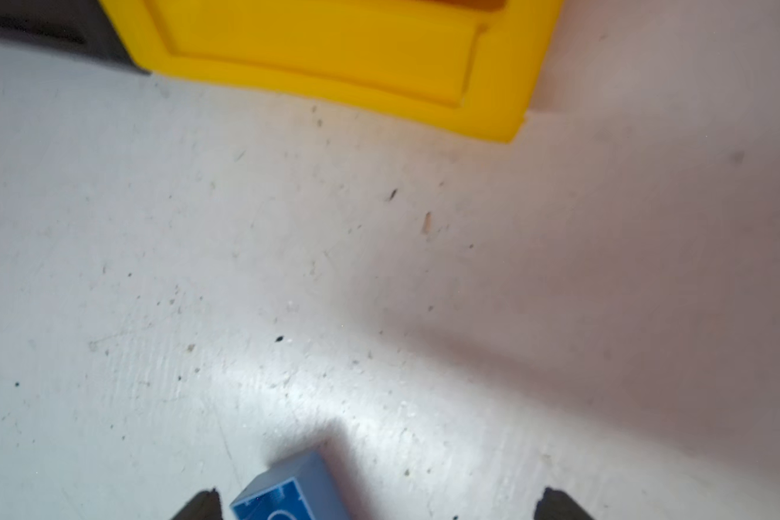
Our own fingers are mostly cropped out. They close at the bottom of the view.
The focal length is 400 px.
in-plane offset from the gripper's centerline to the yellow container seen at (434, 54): 16 mm right, 92 mm up
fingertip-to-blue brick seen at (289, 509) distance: 65 mm
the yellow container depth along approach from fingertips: 47 mm
